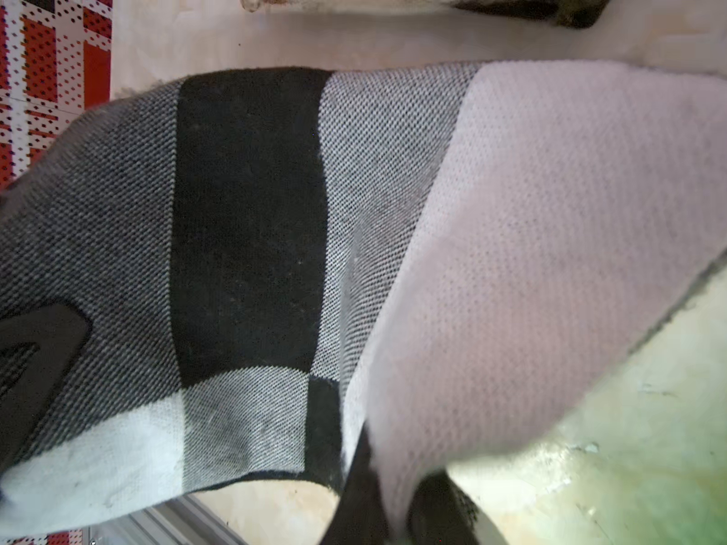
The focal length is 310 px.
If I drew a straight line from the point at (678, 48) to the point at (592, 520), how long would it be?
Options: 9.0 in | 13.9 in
9.0 in
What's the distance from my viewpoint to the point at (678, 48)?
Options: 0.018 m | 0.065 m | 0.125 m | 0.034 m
0.125 m
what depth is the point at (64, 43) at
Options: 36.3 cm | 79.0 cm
36.3 cm
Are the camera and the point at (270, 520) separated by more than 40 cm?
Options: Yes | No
No
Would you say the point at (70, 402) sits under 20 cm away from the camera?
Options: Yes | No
Yes
